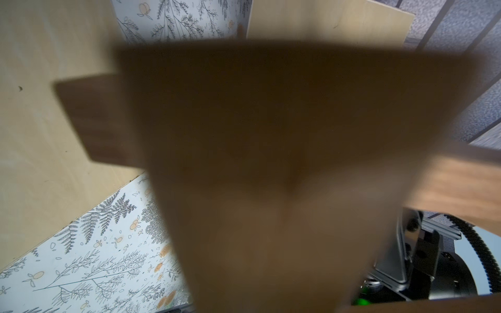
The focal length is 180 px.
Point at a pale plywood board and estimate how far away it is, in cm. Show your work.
Location: (366, 23)
Edges: (250, 15), (410, 25)
Apparent size = sqrt((410 - 250)^2 + (25 - 15)^2) = 160 px
Actual size: about 29.6 cm
Distance = focal length * actual size / apparent size = 180 * 29.6 / 160 = 33.3 cm
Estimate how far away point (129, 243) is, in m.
0.309
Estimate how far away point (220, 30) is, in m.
0.337
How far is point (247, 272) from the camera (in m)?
0.046
